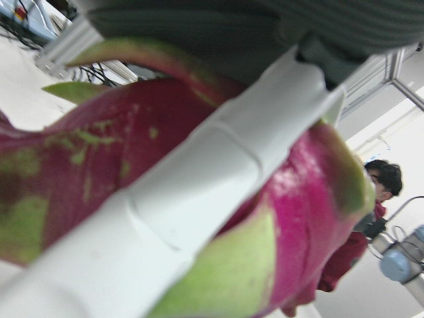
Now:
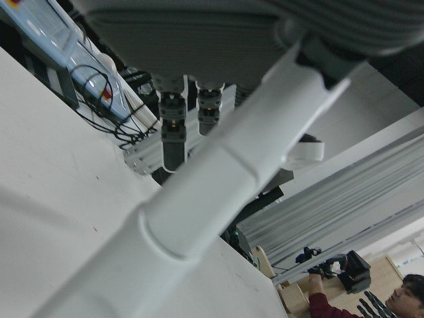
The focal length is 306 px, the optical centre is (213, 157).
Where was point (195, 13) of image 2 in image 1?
moved
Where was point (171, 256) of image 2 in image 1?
moved
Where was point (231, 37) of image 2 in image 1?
moved
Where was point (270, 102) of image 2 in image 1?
moved
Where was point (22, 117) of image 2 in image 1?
out of view
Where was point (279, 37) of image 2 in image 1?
on the gripper
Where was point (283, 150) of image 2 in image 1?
moved
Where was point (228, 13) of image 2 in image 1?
moved
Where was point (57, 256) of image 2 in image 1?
out of view
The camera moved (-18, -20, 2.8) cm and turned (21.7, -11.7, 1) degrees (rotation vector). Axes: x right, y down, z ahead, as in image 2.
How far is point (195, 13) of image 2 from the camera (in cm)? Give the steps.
Same point in image 1: it moved, so can't triangulate
Depth by eye: about 8.0 cm
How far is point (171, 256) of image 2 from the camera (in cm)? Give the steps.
Same point in image 1: it moved, so can't triangulate
Depth by eye: about 6.8 cm
